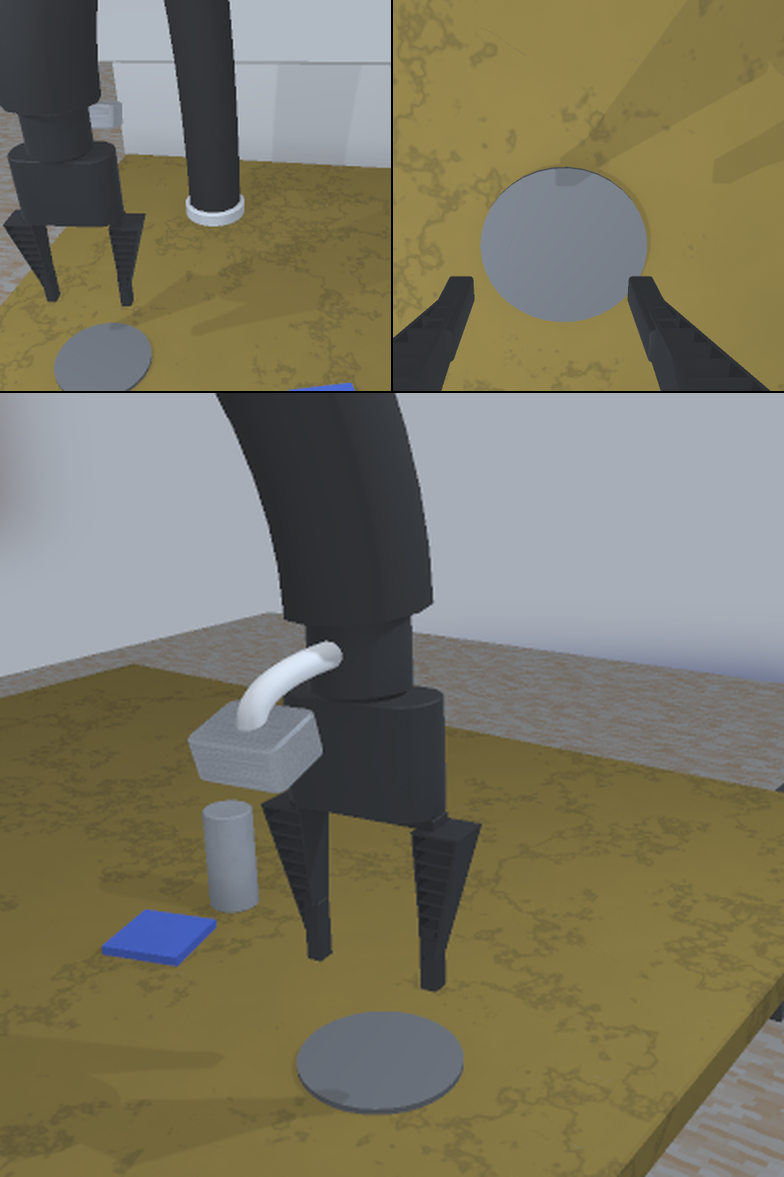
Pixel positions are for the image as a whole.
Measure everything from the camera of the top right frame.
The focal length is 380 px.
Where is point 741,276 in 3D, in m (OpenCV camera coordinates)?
(0.095, 0.051, 0.255)

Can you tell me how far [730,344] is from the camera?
0.269 m

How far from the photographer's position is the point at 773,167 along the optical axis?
0.236 m

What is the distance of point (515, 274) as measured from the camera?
0.239 meters

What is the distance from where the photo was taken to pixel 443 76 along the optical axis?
0.206 m

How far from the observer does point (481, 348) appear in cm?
25.7

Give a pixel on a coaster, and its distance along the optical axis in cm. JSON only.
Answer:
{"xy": [563, 244], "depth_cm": 23.5}

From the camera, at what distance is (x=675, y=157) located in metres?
0.229

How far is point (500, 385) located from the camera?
10.49 inches

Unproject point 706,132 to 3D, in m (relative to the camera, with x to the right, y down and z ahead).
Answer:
(0.067, -0.036, 0.227)

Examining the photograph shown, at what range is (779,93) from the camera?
0.224 meters

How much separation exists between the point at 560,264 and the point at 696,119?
117 mm
